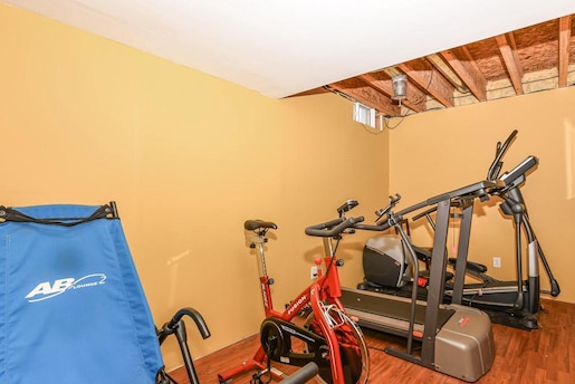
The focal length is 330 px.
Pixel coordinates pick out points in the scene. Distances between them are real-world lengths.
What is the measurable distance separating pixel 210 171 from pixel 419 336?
2078mm

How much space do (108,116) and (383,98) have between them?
341cm

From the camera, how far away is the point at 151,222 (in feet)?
7.56

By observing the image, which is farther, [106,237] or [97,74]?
[97,74]

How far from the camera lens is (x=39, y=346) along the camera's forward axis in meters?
1.35

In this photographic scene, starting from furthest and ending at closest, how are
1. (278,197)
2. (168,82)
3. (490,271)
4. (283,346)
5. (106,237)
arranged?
(490,271) → (278,197) → (168,82) → (283,346) → (106,237)

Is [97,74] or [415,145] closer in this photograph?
[97,74]

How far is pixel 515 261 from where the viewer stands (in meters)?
3.74

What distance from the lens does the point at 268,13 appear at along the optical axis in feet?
5.76

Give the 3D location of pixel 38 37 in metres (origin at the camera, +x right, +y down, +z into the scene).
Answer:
(-1.34, -0.84, 1.90)

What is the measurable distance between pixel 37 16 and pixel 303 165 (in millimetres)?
2275

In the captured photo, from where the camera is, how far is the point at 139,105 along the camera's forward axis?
227 centimetres

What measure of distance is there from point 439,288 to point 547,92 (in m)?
2.99

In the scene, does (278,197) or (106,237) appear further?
(278,197)

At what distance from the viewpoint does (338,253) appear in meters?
3.91

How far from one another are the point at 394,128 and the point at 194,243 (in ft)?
11.7

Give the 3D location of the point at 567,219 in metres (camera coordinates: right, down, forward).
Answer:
(3.19, 0.31, 3.48)

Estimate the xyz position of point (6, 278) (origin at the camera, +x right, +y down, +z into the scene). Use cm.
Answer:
(-112, 35, 137)

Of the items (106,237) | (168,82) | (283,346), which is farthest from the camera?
(168,82)

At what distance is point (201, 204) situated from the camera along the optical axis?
101 inches

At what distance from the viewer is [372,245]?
3.90m

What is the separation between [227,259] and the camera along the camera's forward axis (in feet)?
8.89

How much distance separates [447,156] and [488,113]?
0.72 m
